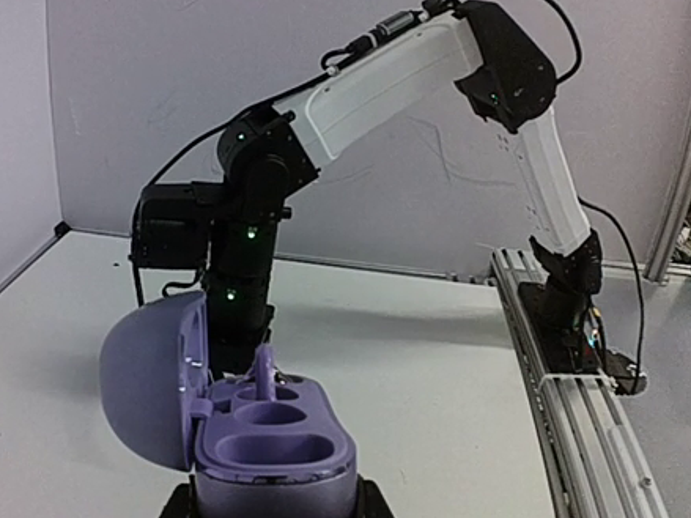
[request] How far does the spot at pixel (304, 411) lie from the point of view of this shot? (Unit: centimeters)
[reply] Roughly 9.4 cm from the viewpoint.
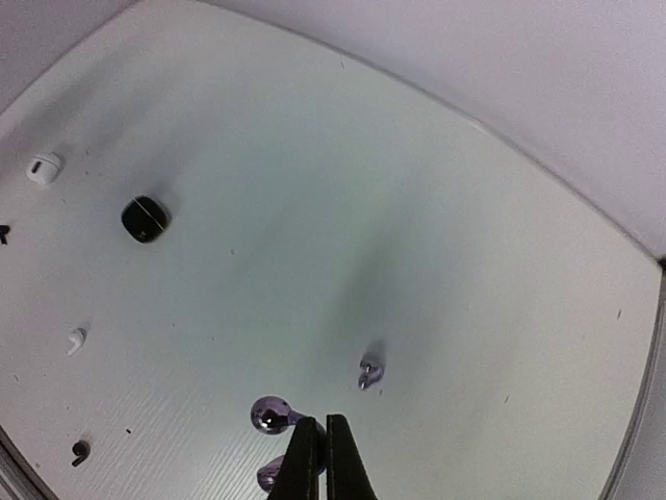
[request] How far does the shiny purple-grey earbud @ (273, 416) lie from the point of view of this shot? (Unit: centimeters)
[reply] Roughly 9.9 cm from the viewpoint.
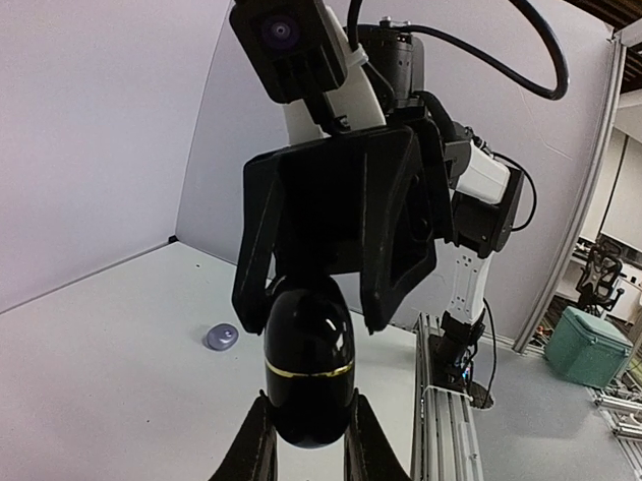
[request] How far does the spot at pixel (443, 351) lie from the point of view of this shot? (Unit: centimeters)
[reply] Roughly 68.2 cm from the viewpoint.
